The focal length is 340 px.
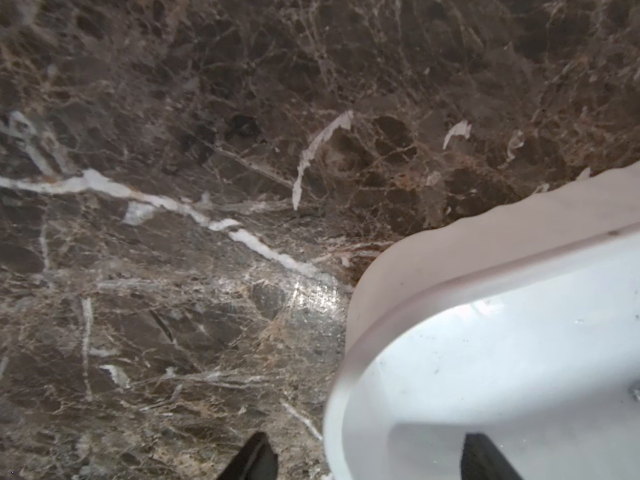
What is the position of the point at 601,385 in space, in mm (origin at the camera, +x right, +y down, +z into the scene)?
(159, 77, 169)

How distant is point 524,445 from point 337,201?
0.563 ft

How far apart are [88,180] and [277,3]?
0.091 metres

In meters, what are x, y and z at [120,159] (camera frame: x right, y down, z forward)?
(-0.071, -0.027, 0.140)

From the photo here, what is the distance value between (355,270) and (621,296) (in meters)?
0.134

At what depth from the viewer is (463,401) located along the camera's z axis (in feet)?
0.575

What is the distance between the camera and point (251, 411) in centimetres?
18.2

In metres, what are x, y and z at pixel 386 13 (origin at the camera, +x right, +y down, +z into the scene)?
(0.024, -0.072, 0.119)

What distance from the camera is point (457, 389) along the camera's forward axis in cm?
17.2

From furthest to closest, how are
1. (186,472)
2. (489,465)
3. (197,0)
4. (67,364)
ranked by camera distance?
(186,472), (67,364), (197,0), (489,465)

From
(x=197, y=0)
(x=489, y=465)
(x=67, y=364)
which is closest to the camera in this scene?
(x=489, y=465)

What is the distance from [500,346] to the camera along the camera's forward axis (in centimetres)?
16.2

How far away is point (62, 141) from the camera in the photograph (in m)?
0.139

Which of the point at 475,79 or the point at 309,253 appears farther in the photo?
the point at 309,253

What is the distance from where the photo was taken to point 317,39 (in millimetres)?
123

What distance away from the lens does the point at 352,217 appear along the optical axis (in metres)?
0.144

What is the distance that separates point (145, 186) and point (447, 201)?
0.389ft

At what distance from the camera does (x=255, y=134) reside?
135 mm

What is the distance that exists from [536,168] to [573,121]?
0.021m

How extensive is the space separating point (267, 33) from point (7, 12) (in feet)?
0.258

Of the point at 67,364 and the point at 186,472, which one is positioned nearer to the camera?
the point at 67,364

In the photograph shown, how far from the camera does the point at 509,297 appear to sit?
0.152 metres
